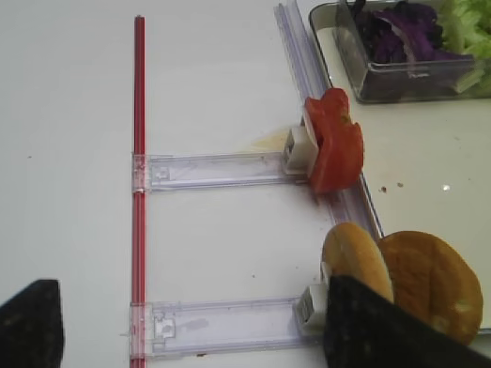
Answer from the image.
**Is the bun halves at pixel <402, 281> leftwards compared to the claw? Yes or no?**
no

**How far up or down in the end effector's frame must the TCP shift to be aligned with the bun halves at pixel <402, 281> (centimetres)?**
down: 8.0

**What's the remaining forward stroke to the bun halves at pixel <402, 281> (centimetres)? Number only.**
14.6

